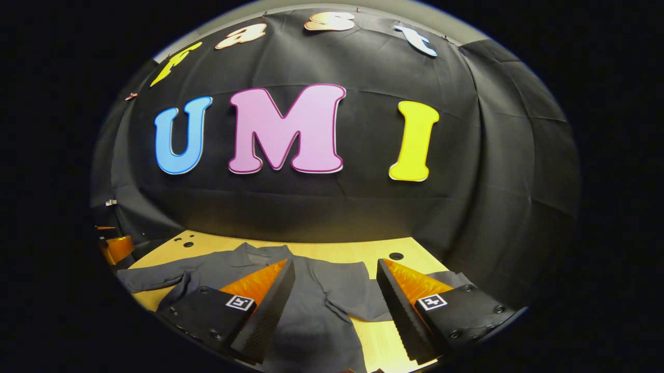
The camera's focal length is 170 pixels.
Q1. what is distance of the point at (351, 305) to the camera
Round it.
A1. 11 in.

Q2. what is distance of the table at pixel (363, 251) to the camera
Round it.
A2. 23 in.

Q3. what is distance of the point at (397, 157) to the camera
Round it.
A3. 21 in.

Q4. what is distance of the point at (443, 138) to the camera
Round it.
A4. 21 in.

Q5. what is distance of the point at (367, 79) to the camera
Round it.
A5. 17 in.

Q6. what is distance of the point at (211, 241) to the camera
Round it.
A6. 21 in.

